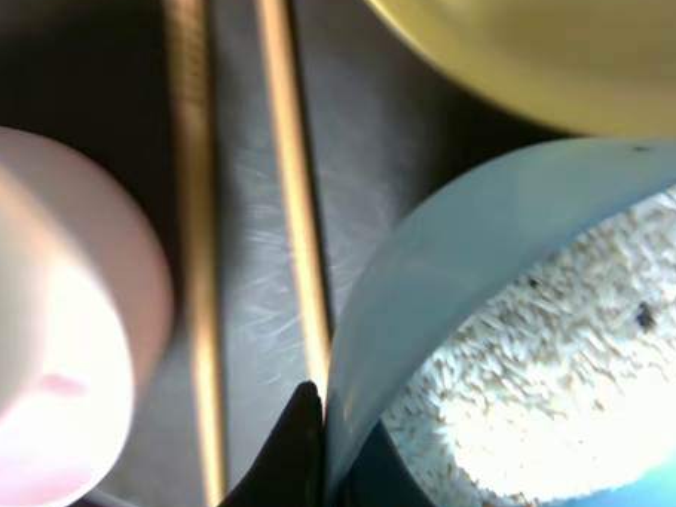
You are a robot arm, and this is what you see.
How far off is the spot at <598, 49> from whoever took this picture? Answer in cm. Somewhere near 11.8 centimeters.
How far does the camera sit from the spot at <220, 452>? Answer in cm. 18.0 centimeters from the camera.
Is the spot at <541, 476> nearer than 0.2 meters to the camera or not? Yes.
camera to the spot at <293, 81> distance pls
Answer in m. 0.131 meters from the camera.
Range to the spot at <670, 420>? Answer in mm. That's 137 millimeters.
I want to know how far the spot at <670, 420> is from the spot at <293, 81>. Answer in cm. It comes to 14.1 centimeters.
